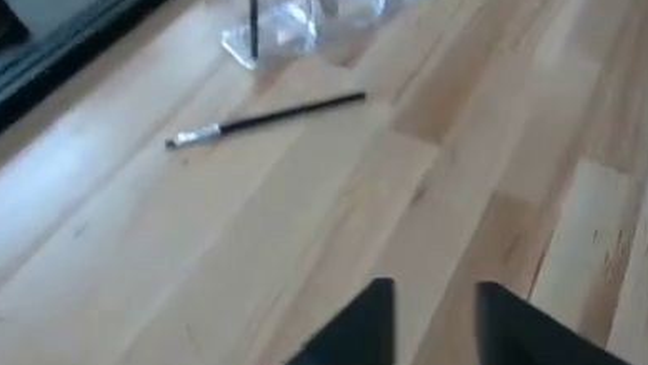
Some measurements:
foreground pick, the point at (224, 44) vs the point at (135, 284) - The point at (135, 284).
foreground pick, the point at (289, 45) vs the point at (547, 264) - The point at (547, 264).
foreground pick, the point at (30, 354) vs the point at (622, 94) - The point at (30, 354).
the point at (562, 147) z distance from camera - 340 millimetres.
